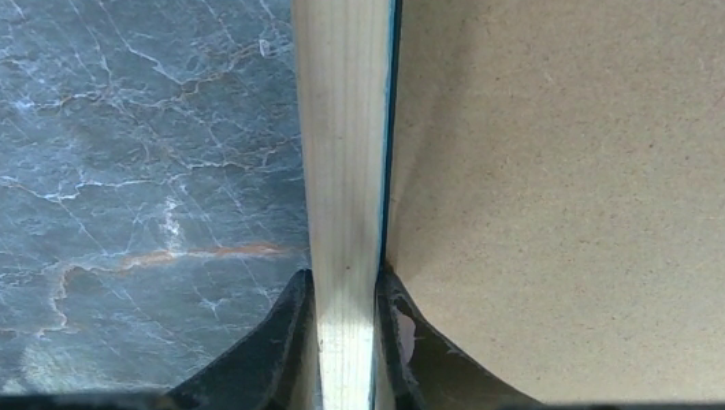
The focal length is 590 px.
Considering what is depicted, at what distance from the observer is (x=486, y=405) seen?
0.071 m

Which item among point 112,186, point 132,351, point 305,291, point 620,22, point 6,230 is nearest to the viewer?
point 620,22

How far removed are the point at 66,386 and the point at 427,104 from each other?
0.712 feet

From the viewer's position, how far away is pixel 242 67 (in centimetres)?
12.0

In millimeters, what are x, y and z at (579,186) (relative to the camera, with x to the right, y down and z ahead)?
(48, -4, 132)

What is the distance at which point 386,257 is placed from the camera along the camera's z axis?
0.521ft

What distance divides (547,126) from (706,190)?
1.55 inches

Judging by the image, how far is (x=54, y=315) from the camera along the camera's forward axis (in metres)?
0.207

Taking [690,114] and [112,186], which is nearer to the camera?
[690,114]

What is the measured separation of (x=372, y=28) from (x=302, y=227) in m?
0.066

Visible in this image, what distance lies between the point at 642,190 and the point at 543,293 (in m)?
0.043

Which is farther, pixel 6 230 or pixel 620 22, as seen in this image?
pixel 6 230

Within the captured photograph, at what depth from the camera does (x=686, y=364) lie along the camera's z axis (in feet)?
0.585

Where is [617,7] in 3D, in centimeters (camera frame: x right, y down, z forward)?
(4.3, -3.4, 10.1)

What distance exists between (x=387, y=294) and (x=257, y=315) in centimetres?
8.0

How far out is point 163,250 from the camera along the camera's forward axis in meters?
0.170

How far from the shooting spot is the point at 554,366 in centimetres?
18.9

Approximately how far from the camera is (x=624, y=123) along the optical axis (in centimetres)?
11.8

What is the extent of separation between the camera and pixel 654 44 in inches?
4.14

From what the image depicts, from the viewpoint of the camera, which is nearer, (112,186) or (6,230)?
(112,186)

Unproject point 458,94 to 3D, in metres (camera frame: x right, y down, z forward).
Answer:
(0.019, -0.022, 0.118)

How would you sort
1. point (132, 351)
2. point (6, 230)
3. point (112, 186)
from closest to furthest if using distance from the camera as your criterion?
point (112, 186) → point (6, 230) → point (132, 351)
